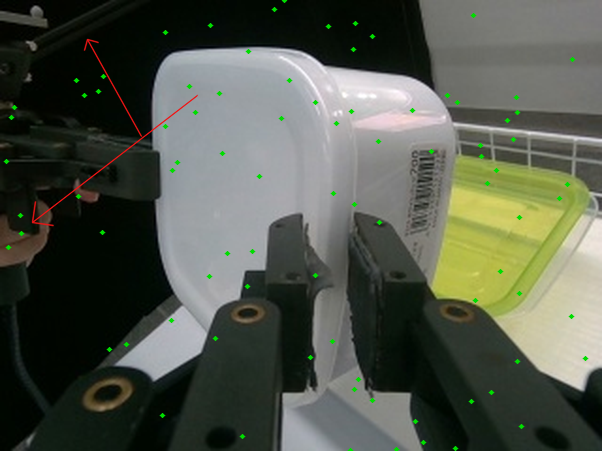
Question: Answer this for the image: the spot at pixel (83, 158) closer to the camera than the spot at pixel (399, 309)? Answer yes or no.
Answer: No

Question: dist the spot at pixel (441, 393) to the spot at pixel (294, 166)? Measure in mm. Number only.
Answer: 75

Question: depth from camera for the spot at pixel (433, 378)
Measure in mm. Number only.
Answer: 70

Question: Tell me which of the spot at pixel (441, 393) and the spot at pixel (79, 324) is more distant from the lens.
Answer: spot at pixel (79, 324)

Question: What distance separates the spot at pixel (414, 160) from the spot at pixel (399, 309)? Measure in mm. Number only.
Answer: 83

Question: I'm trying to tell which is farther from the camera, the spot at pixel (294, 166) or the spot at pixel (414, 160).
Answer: spot at pixel (414, 160)

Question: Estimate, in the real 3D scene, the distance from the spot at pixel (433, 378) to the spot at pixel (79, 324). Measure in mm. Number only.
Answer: 1212

